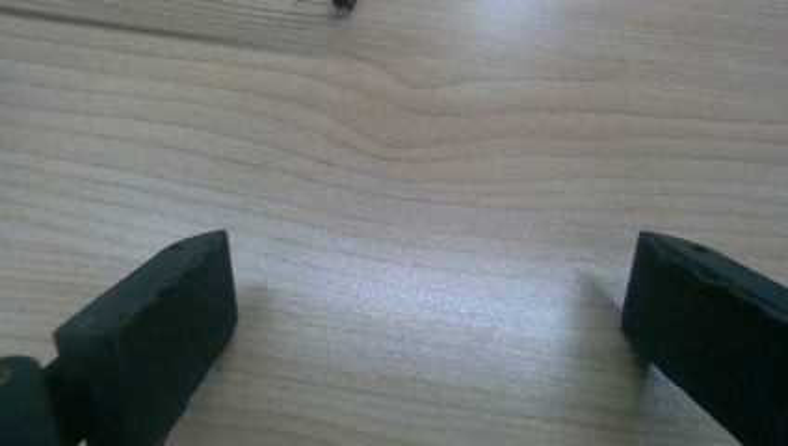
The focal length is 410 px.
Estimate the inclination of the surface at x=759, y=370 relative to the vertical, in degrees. About 15 deg
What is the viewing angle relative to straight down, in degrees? About 26 deg
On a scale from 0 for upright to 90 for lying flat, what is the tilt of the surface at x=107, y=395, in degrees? About 46 deg
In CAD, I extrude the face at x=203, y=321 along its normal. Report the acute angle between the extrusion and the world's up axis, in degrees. About 87 deg
